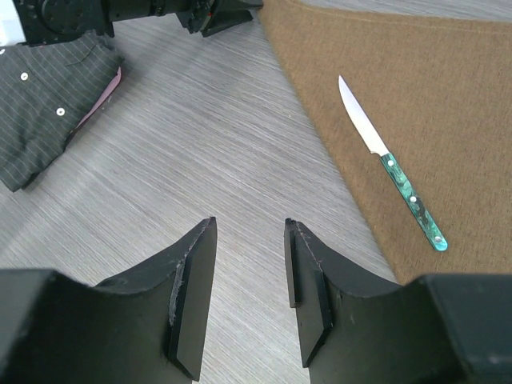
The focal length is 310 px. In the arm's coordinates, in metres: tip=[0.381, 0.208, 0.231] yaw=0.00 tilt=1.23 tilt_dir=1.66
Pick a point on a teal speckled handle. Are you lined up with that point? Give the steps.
Teal speckled handle: pixel (410, 195)
Where the gripper would land if lowered vertically: (303, 271)
Offset right in the image ≈ 0.117 m
Offset up in the image ≈ 0.074 m
Image right, in the arm's axes = (cos(yaw), sin(yaw)) = (cos(0.00), sin(0.00)) = (1.000, 0.000)
Image up, in the arm's axes = (-sin(yaw), cos(yaw)) = (0.000, 1.000)
Move = offset right × image right + offset up × image up = 0.117 × (1.000, 0.000) + 0.074 × (0.000, 1.000) = (0.117, 0.074) m
Goal = tip + move = (0.381, 0.208) + (0.117, 0.074) = (0.498, 0.282) m
Length of the move = √(0.117² + 0.074²) = 0.138 m
Lined up (within 0.02 m)? 0.138 ≥ 0.02, so no
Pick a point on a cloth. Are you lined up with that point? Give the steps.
Cloth: pixel (429, 79)
Where the gripper would land if lowered vertically: (303, 271)
Offset right in the image ≈ 0.158 m
Offset up in the image ≈ 0.213 m
Image right, in the arm's axes = (cos(yaw), sin(yaw)) = (cos(0.00), sin(0.00)) = (1.000, 0.000)
Image up, in the arm's axes = (-sin(yaw), cos(yaw)) = (0.000, 1.000)
Move = offset right × image right + offset up × image up = 0.158 × (1.000, 0.000) + 0.213 × (0.000, 1.000) = (0.158, 0.213) m
Goal = tip + move = (0.381, 0.208) + (0.158, 0.213) = (0.539, 0.421) m
Length of the move = √(0.158² + 0.213²) = 0.265 m
Lined up (within 0.02 m)? 0.265 ≥ 0.02, so no
